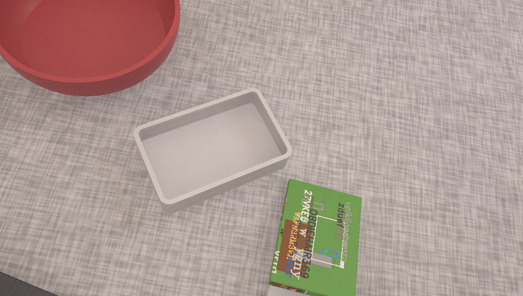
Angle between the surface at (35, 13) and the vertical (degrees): 90°
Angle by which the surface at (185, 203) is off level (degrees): 90°
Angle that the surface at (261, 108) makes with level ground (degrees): 89°
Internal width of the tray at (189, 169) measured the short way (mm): 59 millimetres
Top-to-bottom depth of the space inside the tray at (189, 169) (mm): 18 millimetres
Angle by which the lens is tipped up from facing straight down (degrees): 27°
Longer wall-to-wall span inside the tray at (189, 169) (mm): 97 millimetres
